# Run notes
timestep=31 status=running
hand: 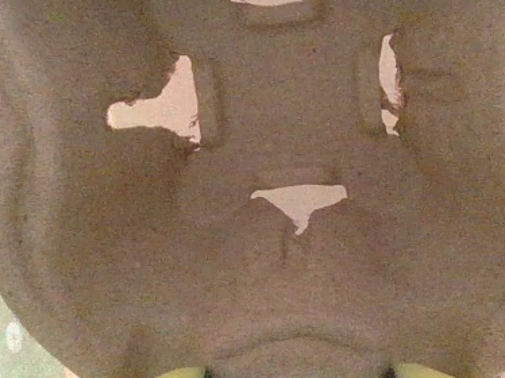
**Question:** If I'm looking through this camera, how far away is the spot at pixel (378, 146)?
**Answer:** 0.113 m

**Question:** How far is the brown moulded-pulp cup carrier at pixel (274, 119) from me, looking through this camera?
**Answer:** 0.114 m

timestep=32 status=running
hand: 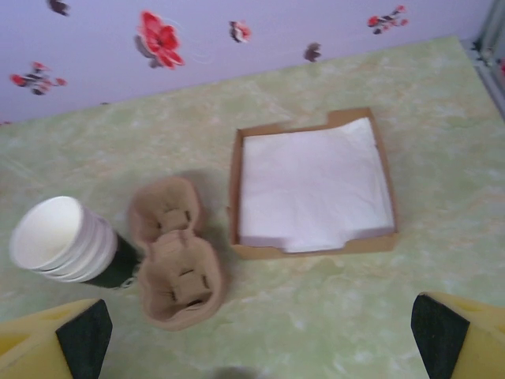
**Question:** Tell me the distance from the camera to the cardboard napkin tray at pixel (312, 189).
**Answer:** 0.444 m

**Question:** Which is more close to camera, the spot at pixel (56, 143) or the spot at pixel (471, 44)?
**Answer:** the spot at pixel (471, 44)

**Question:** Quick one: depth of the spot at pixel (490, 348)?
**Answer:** 0.064 m

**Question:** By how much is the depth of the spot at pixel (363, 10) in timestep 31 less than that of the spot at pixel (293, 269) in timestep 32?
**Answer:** 0.312 m

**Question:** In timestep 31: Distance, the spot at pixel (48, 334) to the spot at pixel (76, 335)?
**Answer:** 0.005 m

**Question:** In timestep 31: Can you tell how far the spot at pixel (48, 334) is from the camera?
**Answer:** 0.093 m

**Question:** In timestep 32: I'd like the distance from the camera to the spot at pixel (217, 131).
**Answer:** 0.584 m

